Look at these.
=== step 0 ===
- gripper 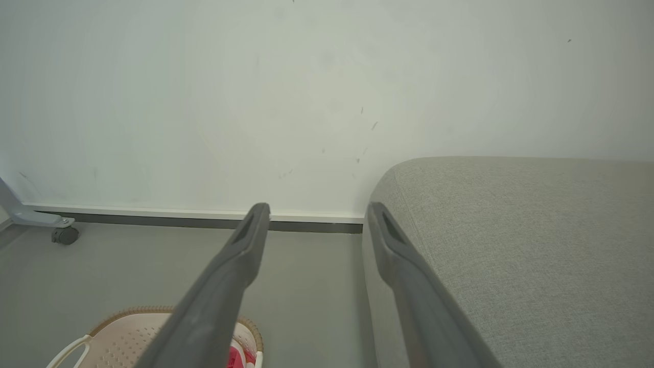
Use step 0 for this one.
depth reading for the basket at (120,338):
42 centimeters
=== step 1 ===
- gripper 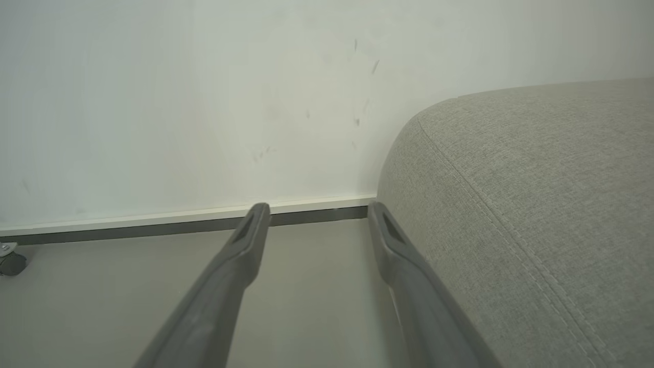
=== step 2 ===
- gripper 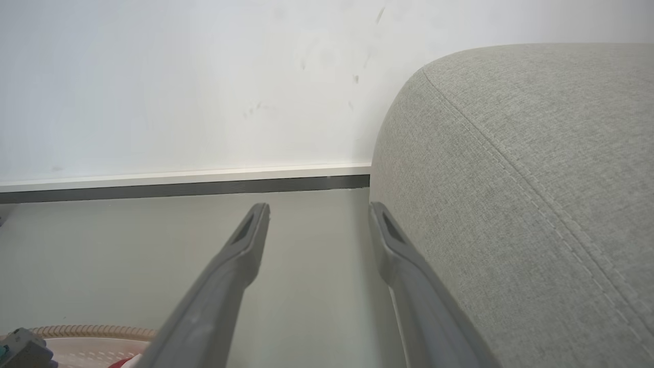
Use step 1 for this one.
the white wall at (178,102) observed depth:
43 centimeters
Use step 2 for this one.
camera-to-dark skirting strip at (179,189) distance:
58 centimeters
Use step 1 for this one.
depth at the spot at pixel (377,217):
10 centimeters
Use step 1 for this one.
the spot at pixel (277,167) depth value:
51 centimeters
